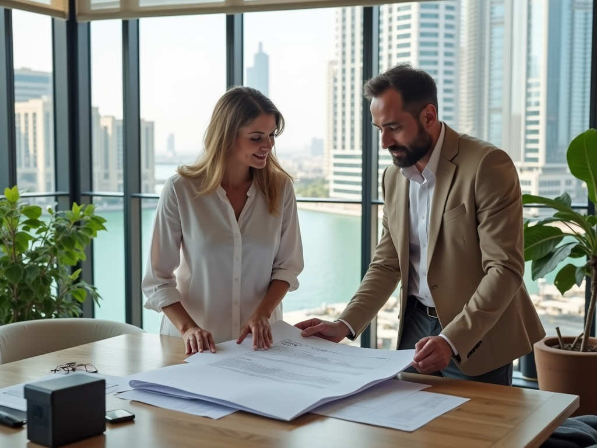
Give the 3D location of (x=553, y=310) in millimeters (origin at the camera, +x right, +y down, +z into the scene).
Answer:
(1470, 496, 3971)

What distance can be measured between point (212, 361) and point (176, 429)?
0.41m

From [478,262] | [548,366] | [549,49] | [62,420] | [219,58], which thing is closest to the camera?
[62,420]

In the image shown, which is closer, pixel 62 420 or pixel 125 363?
pixel 62 420

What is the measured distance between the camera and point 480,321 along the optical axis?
6.12 ft

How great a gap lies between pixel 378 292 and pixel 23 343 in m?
1.46

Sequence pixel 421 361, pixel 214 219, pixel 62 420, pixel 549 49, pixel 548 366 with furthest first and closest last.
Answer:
pixel 549 49, pixel 548 366, pixel 214 219, pixel 421 361, pixel 62 420

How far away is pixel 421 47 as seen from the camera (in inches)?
163

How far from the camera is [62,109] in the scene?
504 cm

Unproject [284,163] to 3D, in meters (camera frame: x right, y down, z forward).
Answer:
(-0.09, -0.40, 4.55)

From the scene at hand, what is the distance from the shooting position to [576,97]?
385 centimetres

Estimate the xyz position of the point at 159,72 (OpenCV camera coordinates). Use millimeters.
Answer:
(-982, -1073, 4867)

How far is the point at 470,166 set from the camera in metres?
2.06

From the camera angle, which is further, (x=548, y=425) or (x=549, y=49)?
(x=549, y=49)

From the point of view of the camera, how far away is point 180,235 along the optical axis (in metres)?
2.40

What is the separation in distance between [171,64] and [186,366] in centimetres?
347

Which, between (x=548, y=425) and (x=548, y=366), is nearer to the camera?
(x=548, y=425)

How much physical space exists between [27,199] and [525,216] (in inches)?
131

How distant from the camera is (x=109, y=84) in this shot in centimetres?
502

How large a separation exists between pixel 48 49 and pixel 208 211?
3.22 meters

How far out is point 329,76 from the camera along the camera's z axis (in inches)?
173

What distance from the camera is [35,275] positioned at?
3896 mm

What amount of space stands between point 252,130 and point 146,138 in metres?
2.72
